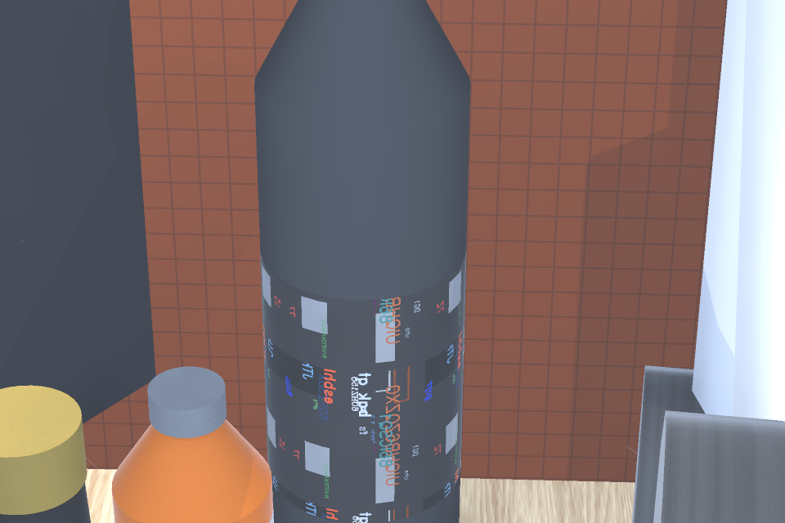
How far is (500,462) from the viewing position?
1.04 m

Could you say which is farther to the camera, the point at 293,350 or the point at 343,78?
the point at 293,350

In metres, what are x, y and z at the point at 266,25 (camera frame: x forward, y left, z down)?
(0.917, 0.059, -0.111)

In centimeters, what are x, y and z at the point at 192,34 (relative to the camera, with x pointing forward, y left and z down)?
(92.1, 9.4, -10.7)

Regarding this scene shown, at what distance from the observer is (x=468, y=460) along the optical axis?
3.416 feet

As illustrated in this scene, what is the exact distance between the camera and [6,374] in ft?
2.49

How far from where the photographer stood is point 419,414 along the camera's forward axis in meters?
0.83

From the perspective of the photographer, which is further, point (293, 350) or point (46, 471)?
point (293, 350)

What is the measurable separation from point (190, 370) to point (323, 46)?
0.450 ft

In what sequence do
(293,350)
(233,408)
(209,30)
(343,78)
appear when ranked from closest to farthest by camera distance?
(343,78), (293,350), (209,30), (233,408)

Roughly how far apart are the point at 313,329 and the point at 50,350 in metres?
0.11

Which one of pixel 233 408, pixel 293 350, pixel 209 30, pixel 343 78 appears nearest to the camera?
pixel 343 78

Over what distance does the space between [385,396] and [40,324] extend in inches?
5.89

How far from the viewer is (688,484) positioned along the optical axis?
0.37m

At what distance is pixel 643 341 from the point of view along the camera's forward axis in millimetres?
998

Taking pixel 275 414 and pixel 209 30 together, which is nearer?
pixel 275 414

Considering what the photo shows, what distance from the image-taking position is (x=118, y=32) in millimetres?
747

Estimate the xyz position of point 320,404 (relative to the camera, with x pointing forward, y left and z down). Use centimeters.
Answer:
(82.6, 3.0, 6.1)

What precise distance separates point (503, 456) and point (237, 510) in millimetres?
307

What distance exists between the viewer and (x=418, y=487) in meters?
0.85

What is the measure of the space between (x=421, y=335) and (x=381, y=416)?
41 millimetres

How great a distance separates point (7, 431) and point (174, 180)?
50.1 cm

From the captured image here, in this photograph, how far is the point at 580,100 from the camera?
3.053 ft
